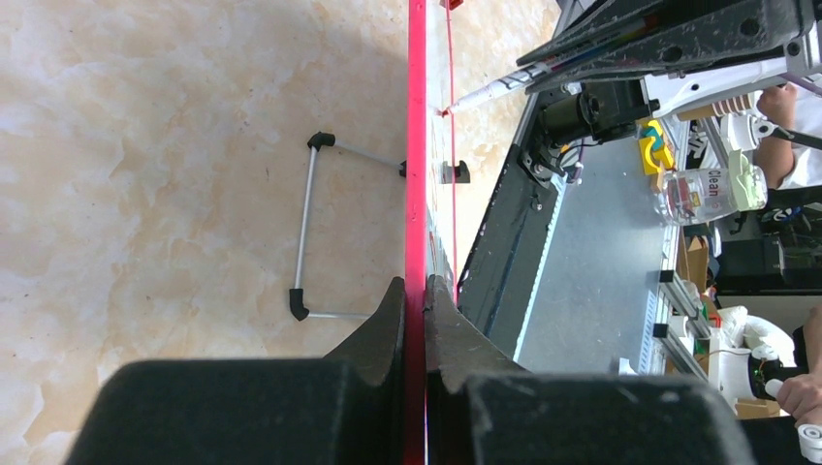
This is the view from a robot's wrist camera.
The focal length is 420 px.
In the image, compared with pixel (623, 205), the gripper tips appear lower.
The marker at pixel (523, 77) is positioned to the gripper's right.
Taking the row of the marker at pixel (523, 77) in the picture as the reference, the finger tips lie below it.
